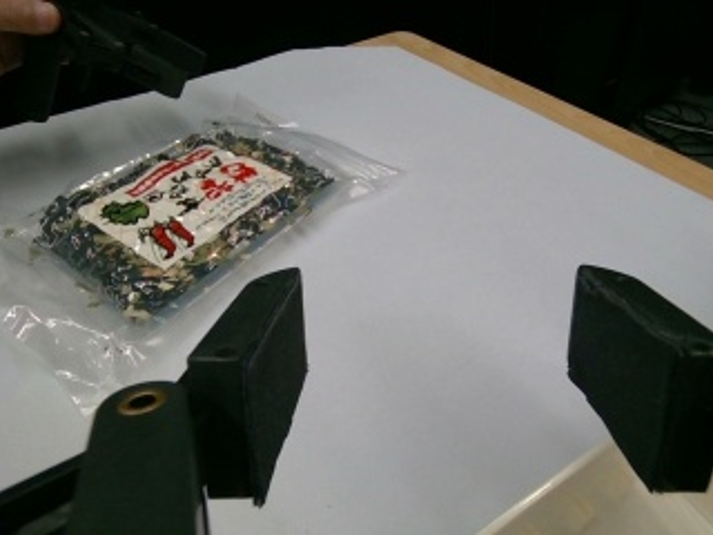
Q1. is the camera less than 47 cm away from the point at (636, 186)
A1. Yes.

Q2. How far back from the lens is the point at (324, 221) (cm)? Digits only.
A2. 35.8

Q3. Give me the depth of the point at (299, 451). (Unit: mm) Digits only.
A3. 236

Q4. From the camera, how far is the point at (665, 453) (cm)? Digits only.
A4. 6.9

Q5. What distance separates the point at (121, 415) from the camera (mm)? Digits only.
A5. 64

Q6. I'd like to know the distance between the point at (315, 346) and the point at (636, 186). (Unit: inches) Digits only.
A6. 11.2

